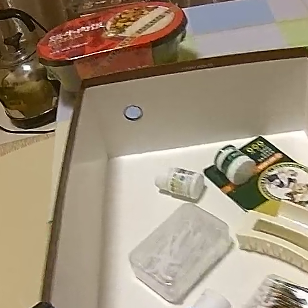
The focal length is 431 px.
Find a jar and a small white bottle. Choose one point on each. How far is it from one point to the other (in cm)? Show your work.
Jar: pixel (234, 165), depth ≈ 43.6 cm
Small white bottle: pixel (181, 182), depth ≈ 43.6 cm
Gap across the image ≈ 5.7 cm
Depth gap = 43.6 - 43.6 = 0.0 cm
Total distance = sqrt(gap across the image^2 + depth gap^2) = sqrt(5.7^2 + 0.0^2) = 5.7 cm
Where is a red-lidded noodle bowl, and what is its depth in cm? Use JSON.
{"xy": [114, 32], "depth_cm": 53.0}
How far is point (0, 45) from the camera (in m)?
1.036
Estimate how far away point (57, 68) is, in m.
0.517
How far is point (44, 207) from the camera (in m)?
0.834
